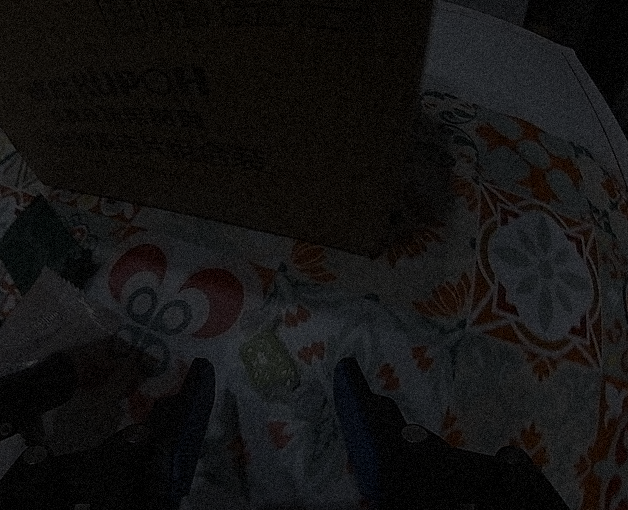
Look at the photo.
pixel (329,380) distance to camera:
13.8 centimeters
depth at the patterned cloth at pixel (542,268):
16.5 centimeters
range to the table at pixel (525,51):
32.1 centimeters
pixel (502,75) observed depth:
27.6 centimeters
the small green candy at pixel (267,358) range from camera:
13.3 centimeters
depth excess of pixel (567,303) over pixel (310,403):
2.2 centimeters
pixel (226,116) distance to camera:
11.0 centimeters
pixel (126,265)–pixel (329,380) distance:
11.8 centimeters
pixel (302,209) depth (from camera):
14.7 centimeters
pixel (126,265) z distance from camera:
16.6 centimeters
